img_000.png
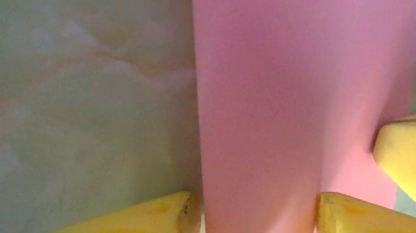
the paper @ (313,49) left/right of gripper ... Right
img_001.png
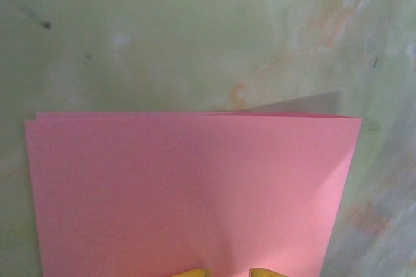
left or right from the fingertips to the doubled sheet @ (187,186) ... Left
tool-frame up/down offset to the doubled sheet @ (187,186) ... 32 millimeters up
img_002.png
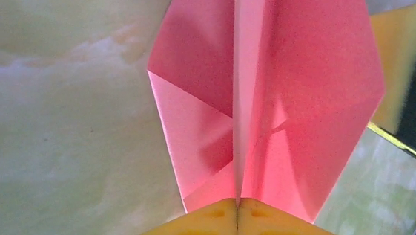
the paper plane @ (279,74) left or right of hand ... Right
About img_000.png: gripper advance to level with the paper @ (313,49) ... 20 millimeters
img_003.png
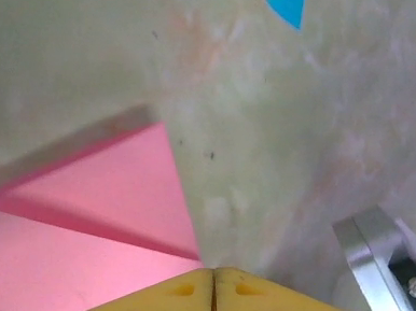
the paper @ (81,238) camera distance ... 143 millimeters
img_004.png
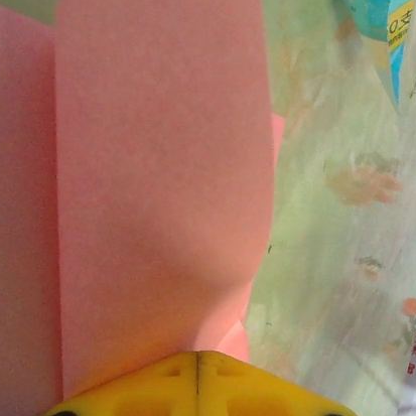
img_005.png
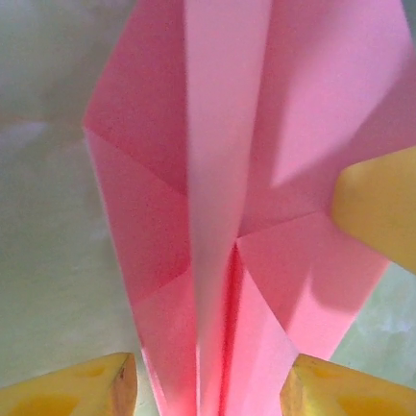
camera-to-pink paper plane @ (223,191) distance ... 111 millimeters
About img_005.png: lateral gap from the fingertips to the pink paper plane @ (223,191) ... 4 millimeters to the right
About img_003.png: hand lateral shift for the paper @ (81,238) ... 45 millimeters to the left
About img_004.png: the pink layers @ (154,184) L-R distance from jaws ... 8 millimeters to the left
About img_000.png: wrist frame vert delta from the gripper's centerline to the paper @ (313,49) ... 34 millimeters up
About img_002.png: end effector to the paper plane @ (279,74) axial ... 30 millimeters
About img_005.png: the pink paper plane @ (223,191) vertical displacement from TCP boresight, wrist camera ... 28 millimeters up
